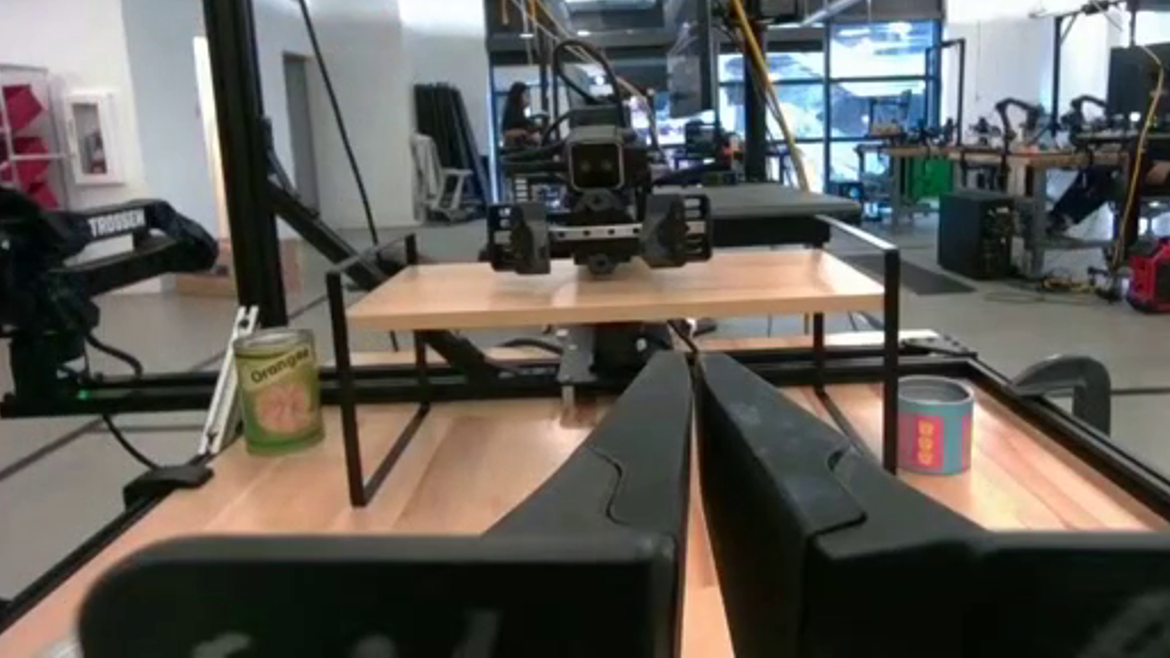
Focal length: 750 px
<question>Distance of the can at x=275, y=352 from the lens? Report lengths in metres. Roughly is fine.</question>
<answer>~0.64m.</answer>
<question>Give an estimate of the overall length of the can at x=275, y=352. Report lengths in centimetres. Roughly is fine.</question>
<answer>~11cm.</answer>
